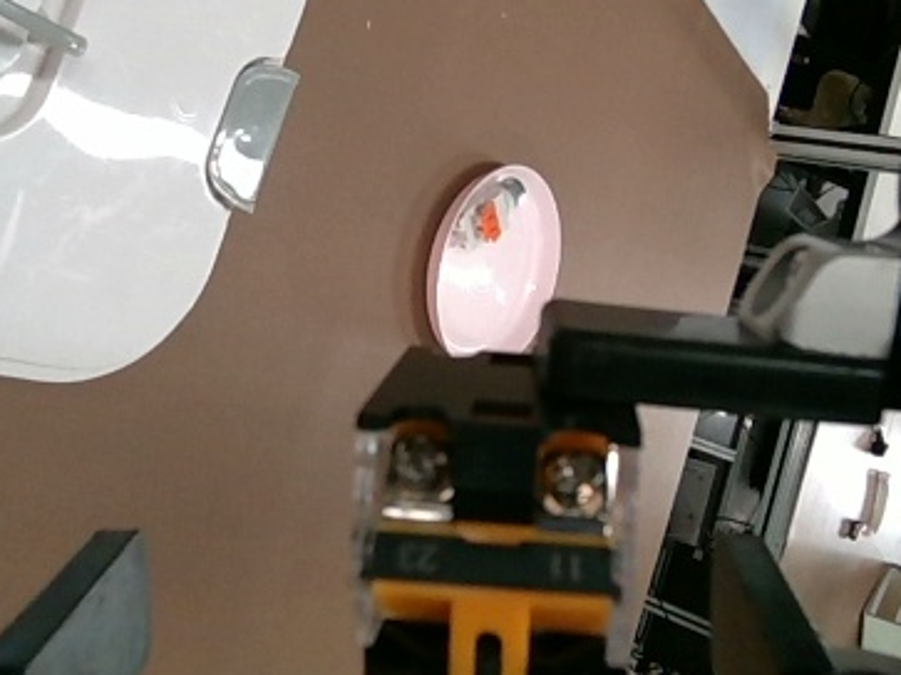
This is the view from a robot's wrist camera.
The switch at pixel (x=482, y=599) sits 19 mm from the gripper's fingertips.
